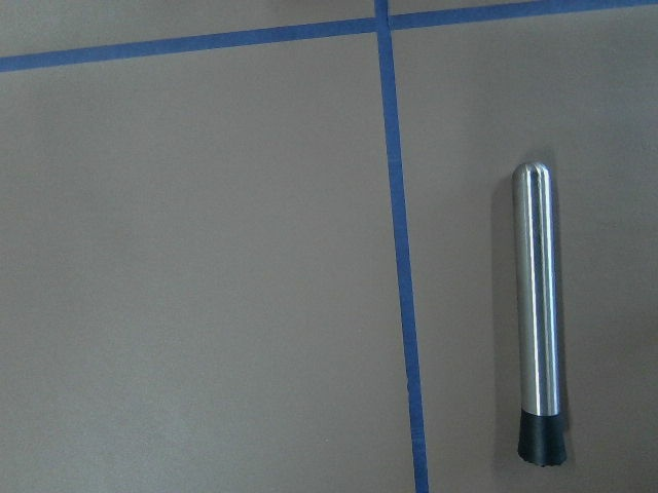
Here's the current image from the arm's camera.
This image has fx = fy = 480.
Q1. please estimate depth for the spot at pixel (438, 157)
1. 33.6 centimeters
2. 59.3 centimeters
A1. 1

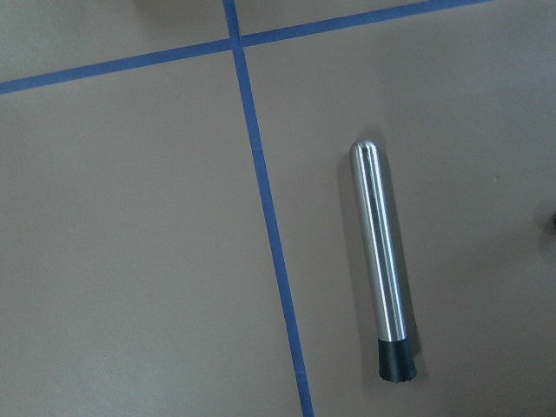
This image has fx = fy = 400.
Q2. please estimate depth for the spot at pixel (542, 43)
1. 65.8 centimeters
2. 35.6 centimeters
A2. 2

